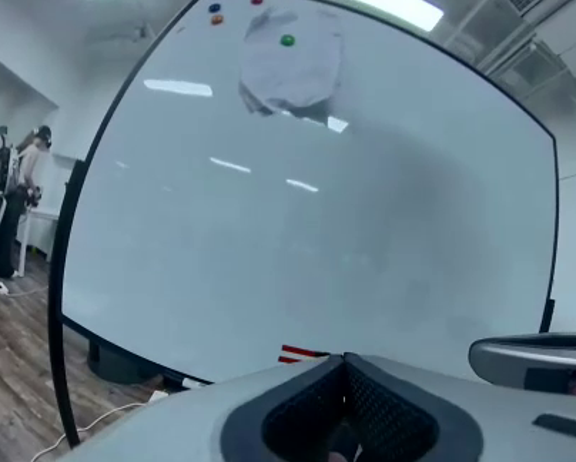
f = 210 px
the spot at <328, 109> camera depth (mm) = 377
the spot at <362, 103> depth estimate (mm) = 377
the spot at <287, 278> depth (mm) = 349
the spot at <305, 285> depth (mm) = 347
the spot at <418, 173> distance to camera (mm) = 360
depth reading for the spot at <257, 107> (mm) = 378
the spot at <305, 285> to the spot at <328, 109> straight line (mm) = 326
